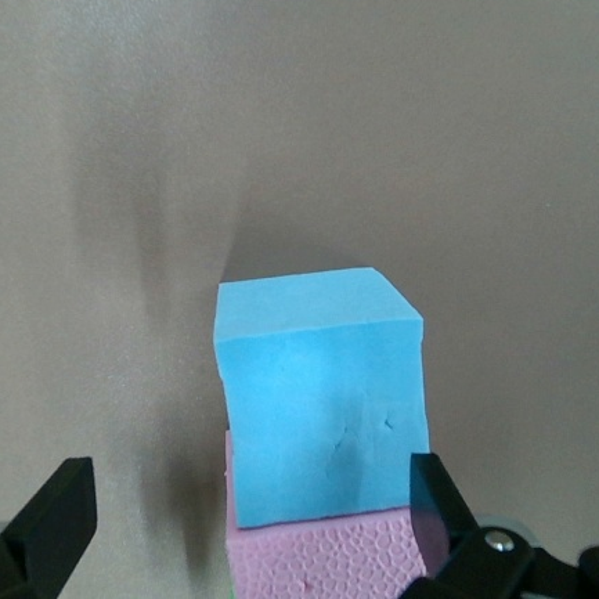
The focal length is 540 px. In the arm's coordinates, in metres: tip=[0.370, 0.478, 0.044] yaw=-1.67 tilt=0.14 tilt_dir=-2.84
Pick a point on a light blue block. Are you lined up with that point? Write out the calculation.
Light blue block: at (320, 393)
Going straight down, the gripper lands at: (253, 464)
Error right in the picture ≈ 0.019 m
Error up in the picture ≈ 0.031 m
Picture right, in the arm's axes = (cos(yaw), sin(yaw)) = (cos(-1.67), sin(-1.67)) = (-0.099, -0.995)
Picture up, in the arm's axes = (-sin(yaw), cos(yaw)) = (0.995, -0.099)
Move = error right × picture right + error up × picture up = 0.019 × (-0.099, -0.995) + 0.031 × (0.995, -0.099) = (0.029, -0.022) m
Target = tip + move = (0.370, 0.478) + (0.029, -0.022) = (0.399, 0.456) m
Length of the move = √(0.029² + (-0.022)²) = 0.036 m
Lined up (within 0.02 m)? 0.036 ≥ 0.02, so no
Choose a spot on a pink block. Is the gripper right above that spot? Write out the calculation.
Pink block: at (327, 565)
Going straight down, the gripper lands at: (253, 464)
Error right in the picture ≈ 0.020 m
Error up in the picture ≈ -0.017 m
Picture right, in the arm's axes = (cos(yaw), sin(yaw)) = (cos(-1.67), sin(-1.67)) = (-0.099, -0.995)
Picture up, in the arm's axes = (-sin(yaw), cos(yaw)) = (0.995, -0.099)
Move = error right × picture right + error up × picture up = 0.020 × (-0.099, -0.995) + (-0.017) × (0.995, -0.099) = (-0.019, -0.018) m
Target = tip + move = (0.370, 0.478) + (-0.019, -0.018) = (0.351, 0.460) m
Length of the move = √((-0.019)² + (-0.018)²) = 0.026 m
Lined up (within 0.02 m)? 0.026 ≥ 0.02, so no
